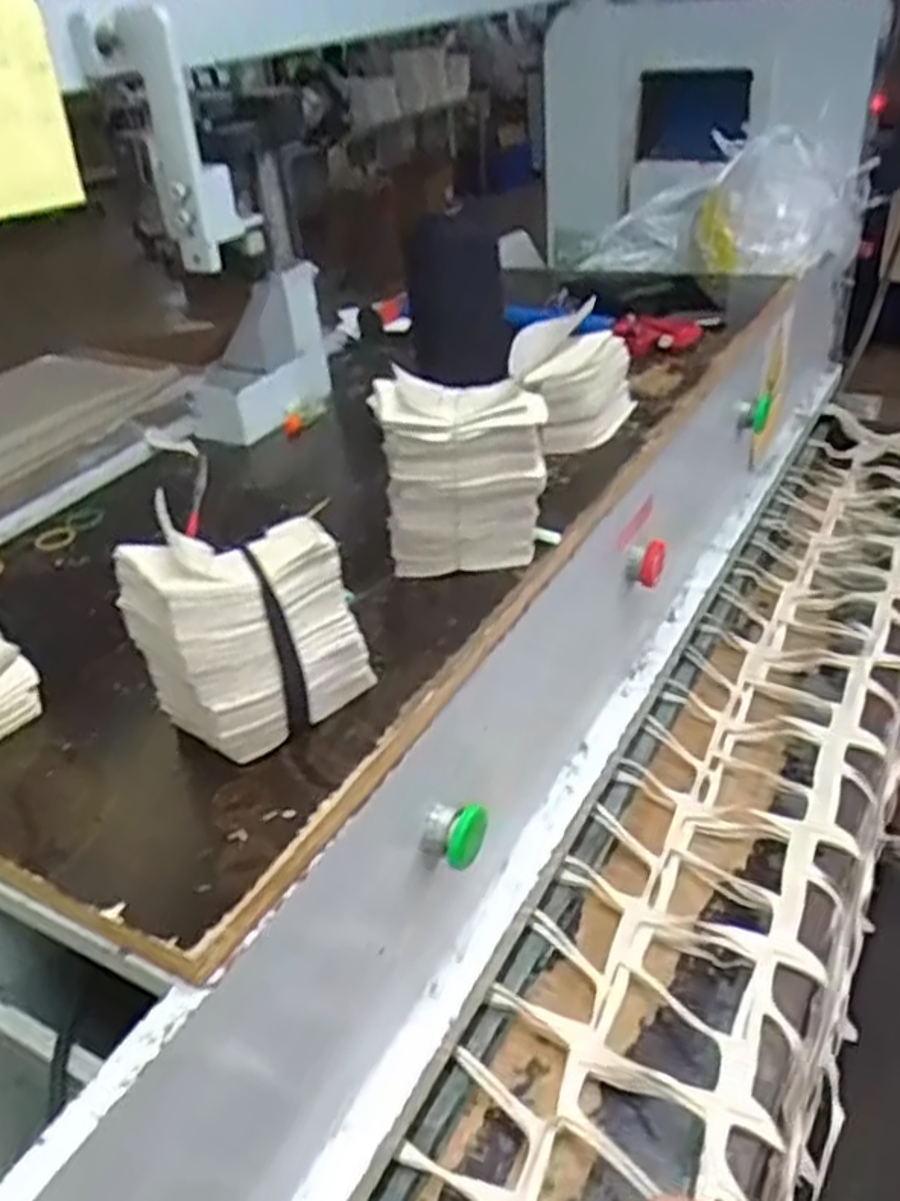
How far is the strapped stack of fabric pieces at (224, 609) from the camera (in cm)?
49.8
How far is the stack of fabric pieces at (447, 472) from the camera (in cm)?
62.2
